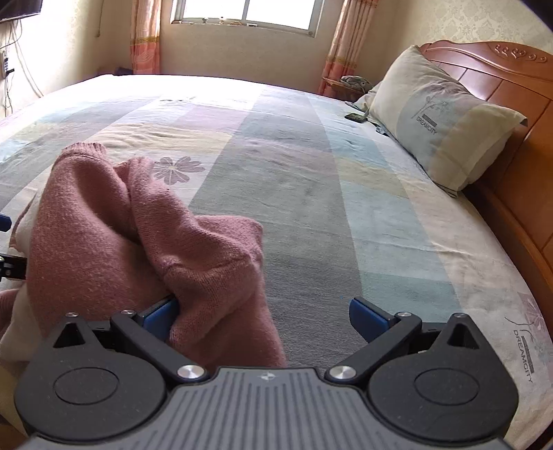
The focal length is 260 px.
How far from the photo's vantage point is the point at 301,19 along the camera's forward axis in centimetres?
176.0

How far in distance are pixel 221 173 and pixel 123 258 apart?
1.059 feet

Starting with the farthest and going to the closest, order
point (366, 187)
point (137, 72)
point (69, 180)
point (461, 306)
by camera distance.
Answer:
point (137, 72) > point (366, 187) > point (461, 306) > point (69, 180)

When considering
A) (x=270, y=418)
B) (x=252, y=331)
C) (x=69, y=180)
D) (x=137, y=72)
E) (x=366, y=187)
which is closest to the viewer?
(x=270, y=418)

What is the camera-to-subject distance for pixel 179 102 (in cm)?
73.6

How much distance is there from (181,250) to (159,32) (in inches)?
107.32

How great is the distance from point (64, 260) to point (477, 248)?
0.630m

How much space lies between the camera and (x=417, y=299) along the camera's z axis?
0.291 meters

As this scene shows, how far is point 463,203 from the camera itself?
0.569 metres

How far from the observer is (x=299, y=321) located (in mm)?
247

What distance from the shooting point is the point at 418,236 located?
0.398 m

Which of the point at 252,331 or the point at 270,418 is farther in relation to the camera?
the point at 252,331

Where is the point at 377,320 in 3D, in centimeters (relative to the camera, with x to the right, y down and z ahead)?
(4.7, 3.6, 10.1)

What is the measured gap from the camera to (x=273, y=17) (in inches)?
69.45

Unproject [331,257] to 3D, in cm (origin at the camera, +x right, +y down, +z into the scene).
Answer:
(8.1, 2.5, 32.3)

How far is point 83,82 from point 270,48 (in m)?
1.628

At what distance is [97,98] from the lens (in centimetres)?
74.1

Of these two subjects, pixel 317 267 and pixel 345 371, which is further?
pixel 317 267

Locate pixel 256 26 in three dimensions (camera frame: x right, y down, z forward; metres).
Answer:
(-0.107, -1.959, 1.785)

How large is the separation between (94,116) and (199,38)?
1971 millimetres

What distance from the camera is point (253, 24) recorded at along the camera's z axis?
177.8cm

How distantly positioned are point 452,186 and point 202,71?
7.764ft

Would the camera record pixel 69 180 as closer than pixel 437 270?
Yes
